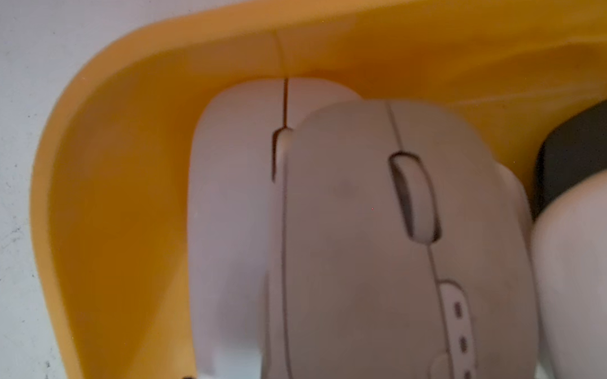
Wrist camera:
### depth from camera for the spot at pixel (483, 309)
Round it. Answer in a sentence.
Its depth is about 7 centimetres.

### Is the spot at pixel (104, 374) at a shallower depth than the spot at pixel (320, 254)? Yes or no?
No

### Camera-to-spot at pixel (70, 161) range? Round it. Tell me briefly.
Estimated at 10 centimetres.

### Estimate depth: the spot at pixel (326, 334). Round it. Answer in a sentence.
The depth is 7 centimetres.

### How far off is the spot at pixel (267, 164) from whoever took this picture? Round it. Answer in a sentence.
That's 10 centimetres.

### From where this photo was taken, how far away is the spot at pixel (77, 325)? Round it. Tell me briefly.
Estimated at 11 centimetres.

